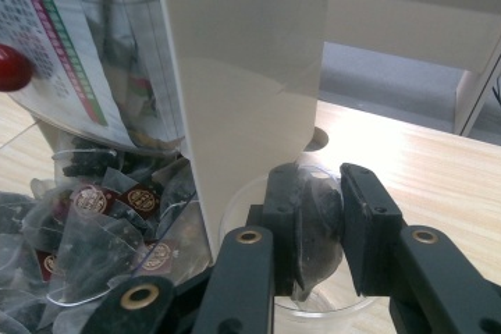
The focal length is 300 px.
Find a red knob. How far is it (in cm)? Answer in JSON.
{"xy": [13, 64], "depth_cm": 11.0}
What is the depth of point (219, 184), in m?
0.155
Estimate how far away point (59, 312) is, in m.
0.139
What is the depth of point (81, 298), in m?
0.144
